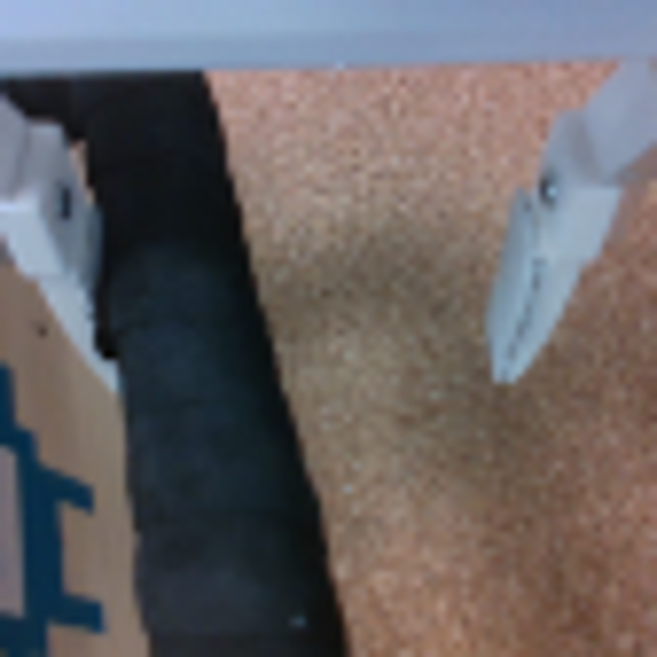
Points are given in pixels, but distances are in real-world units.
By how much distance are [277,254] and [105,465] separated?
129mm

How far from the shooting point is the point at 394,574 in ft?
0.880

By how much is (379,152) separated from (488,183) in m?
0.050

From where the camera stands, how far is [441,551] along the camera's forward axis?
0.266m

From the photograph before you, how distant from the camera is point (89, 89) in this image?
0.166 m

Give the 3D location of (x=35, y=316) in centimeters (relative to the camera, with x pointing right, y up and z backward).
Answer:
(-8.3, 0.4, -22.9)

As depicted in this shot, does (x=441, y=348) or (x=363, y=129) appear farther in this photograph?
(x=363, y=129)

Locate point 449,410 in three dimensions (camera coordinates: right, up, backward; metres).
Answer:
(0.039, -0.028, -0.285)

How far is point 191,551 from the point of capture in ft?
0.397

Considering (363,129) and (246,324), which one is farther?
(363,129)

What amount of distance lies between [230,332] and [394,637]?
15.9 cm

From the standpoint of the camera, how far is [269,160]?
0.359 m

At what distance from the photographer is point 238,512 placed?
0.123 meters

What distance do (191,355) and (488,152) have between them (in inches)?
8.66

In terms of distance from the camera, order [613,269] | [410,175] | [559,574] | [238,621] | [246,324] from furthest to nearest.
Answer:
[410,175] → [613,269] → [559,574] → [246,324] → [238,621]

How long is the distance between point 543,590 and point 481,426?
0.056m

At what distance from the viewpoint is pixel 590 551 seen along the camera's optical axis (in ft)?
0.829

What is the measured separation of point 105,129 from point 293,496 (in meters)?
0.081

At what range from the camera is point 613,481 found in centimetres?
25.9

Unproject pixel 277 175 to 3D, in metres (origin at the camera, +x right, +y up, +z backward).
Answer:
(-0.025, 0.066, -0.354)

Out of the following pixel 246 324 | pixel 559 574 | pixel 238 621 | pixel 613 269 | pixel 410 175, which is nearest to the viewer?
pixel 238 621

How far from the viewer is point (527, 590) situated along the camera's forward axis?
0.254 metres

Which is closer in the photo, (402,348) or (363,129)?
(402,348)
